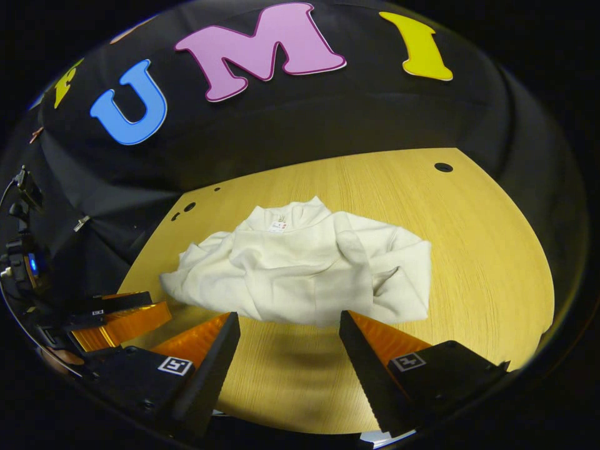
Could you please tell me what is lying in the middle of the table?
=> It is a cream-coloured garment, partly folded, with a label at its neck.
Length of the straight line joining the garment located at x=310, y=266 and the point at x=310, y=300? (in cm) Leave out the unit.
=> 6.8
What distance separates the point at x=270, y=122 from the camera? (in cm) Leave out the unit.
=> 50.4
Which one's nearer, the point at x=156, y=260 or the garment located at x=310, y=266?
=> garment located at x=310, y=266
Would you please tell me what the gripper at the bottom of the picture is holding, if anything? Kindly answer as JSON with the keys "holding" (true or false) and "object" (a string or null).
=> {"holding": false, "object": null}
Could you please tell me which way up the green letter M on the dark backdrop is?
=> The letter M on the backdrop is actually pink or light purple rather than green, and it appears upright.
